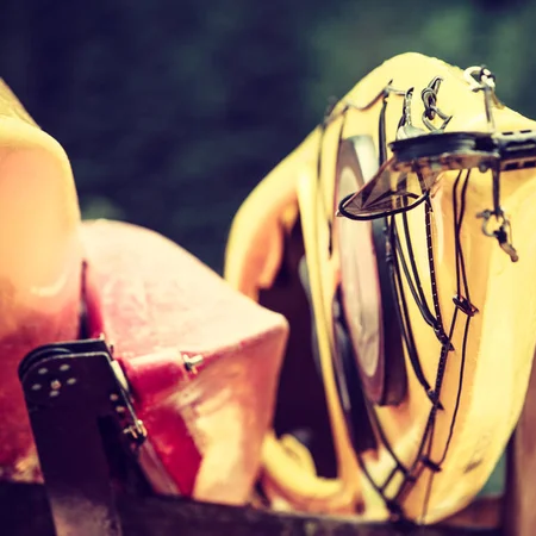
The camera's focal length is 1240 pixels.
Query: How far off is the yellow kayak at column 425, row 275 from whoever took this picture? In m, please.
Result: Roughly 1.46 meters
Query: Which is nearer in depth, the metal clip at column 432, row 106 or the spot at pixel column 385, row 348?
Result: The metal clip at column 432, row 106
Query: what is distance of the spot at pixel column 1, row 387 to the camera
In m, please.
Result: Roughly 1.62 meters
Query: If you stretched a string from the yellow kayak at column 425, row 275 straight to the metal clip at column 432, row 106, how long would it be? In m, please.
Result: Roughly 0.20 meters
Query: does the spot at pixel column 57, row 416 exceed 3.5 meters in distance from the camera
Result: Nope
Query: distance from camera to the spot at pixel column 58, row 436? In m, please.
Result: Roughly 1.51 meters
